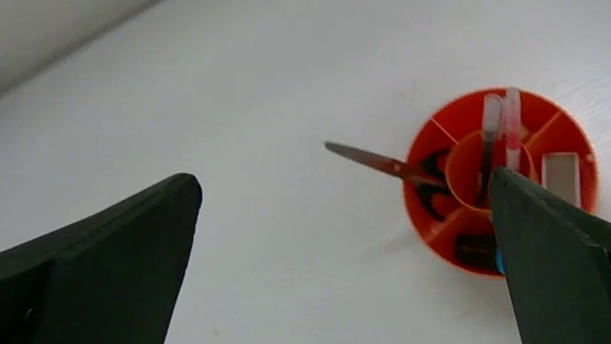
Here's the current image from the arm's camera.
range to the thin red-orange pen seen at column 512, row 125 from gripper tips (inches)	9
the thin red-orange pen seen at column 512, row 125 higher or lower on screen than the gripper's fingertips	higher
